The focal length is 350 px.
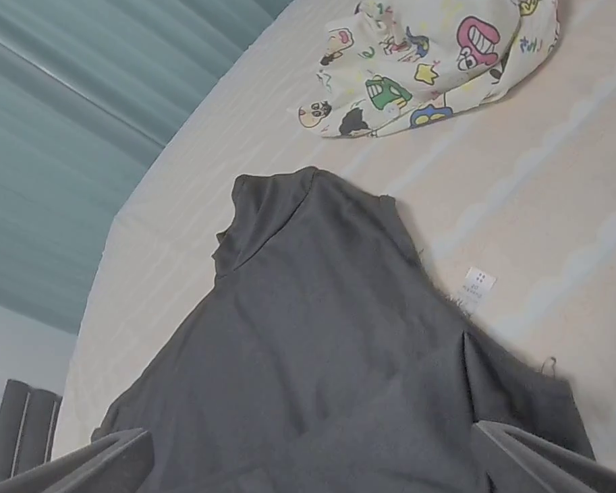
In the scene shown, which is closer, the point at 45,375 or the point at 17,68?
the point at 17,68

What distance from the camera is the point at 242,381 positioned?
1.005ft

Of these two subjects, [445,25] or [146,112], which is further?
[146,112]

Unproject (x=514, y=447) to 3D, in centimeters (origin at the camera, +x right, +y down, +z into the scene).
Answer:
(5.0, 4.8, 6.9)

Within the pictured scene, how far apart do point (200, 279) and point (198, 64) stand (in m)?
1.305

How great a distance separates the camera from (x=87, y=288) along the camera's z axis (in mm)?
2058

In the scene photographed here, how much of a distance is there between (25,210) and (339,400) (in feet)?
6.945

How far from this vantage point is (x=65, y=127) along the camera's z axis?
1415mm

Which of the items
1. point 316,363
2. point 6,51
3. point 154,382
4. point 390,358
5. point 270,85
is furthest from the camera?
point 6,51

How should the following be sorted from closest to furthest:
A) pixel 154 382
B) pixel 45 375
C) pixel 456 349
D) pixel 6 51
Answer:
pixel 456 349 → pixel 154 382 → pixel 6 51 → pixel 45 375

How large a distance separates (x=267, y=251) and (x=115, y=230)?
1.140 meters

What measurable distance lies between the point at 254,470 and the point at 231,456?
3.5 cm

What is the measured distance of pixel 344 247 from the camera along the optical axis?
0.294 m

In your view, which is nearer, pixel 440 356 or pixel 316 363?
pixel 440 356

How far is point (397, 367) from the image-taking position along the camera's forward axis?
209 mm

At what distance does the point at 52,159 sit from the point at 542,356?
6.565 ft

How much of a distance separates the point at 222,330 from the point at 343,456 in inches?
8.31

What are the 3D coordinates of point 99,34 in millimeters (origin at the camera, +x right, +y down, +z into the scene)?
(-875, -905, 1210)

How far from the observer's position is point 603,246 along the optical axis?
15.9 cm

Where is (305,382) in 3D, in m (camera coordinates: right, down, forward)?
(-0.002, 0.103, 0.254)

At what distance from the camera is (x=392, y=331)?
0.226 meters

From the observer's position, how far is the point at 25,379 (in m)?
1.777

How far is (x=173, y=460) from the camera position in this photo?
32.4 cm
